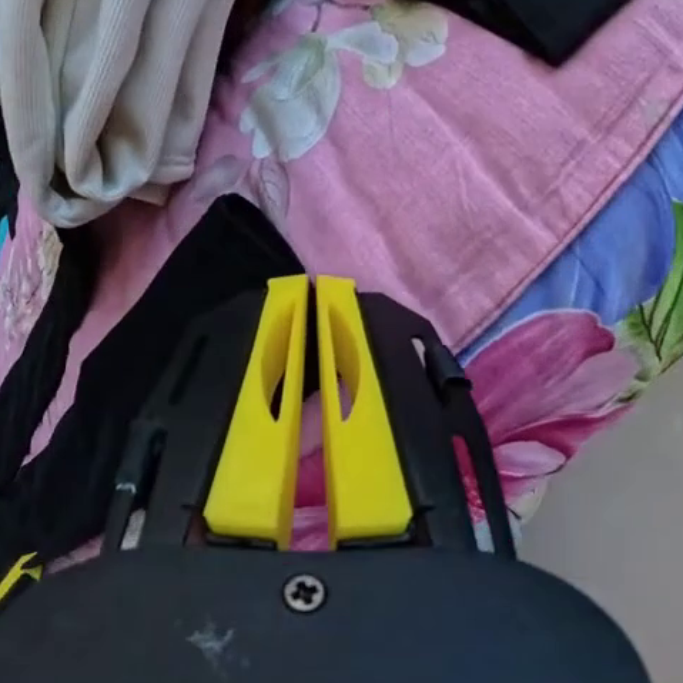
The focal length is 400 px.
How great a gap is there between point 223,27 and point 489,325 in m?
0.206

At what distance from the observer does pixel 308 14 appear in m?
0.180

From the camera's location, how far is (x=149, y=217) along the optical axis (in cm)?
25.0

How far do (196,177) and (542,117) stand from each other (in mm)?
195

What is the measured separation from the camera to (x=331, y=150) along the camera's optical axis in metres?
0.165

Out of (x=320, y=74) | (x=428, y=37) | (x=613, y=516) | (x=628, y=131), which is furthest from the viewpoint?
(x=613, y=516)

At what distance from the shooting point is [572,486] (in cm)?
52.0

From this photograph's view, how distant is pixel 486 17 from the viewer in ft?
0.379

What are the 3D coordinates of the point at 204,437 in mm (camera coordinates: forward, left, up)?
(72, 26, -19)

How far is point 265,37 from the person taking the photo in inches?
7.77

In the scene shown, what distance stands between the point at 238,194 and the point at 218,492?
0.168 m

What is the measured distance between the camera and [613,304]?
12.2cm

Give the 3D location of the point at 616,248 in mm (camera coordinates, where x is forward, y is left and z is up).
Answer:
(113, -92, 27)

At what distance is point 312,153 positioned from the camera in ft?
0.561

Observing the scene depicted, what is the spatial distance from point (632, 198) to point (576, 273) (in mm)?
31

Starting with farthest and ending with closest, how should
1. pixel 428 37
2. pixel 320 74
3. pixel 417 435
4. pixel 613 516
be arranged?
pixel 613 516 > pixel 320 74 > pixel 428 37 > pixel 417 435

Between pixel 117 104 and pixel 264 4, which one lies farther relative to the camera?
pixel 264 4

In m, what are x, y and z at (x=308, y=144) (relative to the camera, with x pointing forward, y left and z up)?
(0.172, 0.015, 0.092)

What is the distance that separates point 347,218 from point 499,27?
0.325 feet

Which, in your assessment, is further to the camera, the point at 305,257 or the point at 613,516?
the point at 613,516

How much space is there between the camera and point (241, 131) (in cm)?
20.2

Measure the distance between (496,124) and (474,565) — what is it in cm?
13.2

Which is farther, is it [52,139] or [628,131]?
[52,139]
